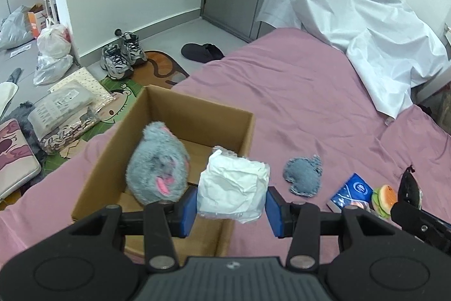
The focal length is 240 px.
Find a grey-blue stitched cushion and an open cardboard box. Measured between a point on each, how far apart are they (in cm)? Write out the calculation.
Grey-blue stitched cushion: at (302, 176), depth ≈ 34.3 cm
Open cardboard box: at (203, 121), depth ≈ 33.0 cm
Difference in the image plane ≈ 16.6 cm
Depth difference = 34.3 - 33.0 = 1.3 cm
Distance = sqrt(difference in the image plane^2 + depth difference^2) = sqrt(16.6^2 + 1.3^2) = 16.7 cm
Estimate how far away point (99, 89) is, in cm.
99.8
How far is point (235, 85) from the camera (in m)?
0.464
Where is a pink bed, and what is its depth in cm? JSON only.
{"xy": [300, 93], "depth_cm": 48.1}
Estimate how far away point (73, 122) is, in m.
0.834
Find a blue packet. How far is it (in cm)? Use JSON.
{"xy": [351, 190], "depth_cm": 32.8}
